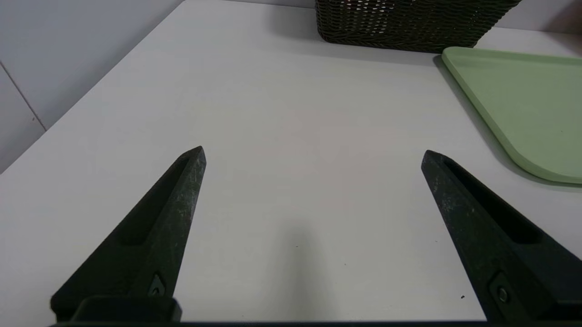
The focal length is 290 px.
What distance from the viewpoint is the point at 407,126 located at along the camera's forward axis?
302mm

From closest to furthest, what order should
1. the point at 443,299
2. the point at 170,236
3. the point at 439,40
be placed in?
the point at 170,236
the point at 443,299
the point at 439,40

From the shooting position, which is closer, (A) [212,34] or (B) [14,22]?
(B) [14,22]

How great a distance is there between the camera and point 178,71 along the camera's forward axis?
351mm

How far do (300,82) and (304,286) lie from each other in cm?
24.7

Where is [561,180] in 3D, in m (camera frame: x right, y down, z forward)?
(0.235, 0.012, 0.251)

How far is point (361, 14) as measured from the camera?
0.400 meters

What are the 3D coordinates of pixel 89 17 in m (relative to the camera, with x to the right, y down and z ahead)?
(-0.219, -0.162, 0.315)

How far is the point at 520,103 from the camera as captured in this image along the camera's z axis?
35.0cm

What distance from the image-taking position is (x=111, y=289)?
0.200 feet

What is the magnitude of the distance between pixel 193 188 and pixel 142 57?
0.339 m

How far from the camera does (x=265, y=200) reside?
0.722 feet

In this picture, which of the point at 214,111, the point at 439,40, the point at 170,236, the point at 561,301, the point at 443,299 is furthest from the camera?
the point at 439,40

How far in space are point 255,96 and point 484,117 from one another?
0.816ft

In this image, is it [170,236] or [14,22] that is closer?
[170,236]

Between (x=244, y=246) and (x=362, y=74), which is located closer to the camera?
(x=244, y=246)

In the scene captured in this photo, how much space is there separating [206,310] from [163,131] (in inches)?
6.71

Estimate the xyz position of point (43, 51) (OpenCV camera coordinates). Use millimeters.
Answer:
(-222, -104, 261)

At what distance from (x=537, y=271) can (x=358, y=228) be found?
14.4 centimetres

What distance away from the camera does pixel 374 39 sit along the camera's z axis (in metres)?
0.434

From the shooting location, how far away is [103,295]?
0.194 feet

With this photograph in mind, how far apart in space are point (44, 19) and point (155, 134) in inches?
5.51

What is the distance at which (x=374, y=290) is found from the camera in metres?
0.177
